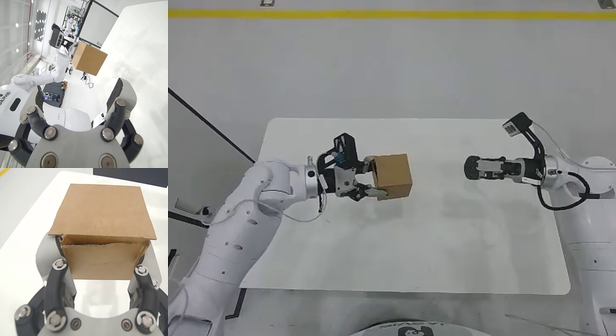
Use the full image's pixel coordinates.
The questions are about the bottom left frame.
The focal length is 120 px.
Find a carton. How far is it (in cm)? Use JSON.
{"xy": [102, 212], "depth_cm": 10.9}
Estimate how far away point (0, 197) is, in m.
1.44
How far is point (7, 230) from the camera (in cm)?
119.6
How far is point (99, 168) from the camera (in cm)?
112.1
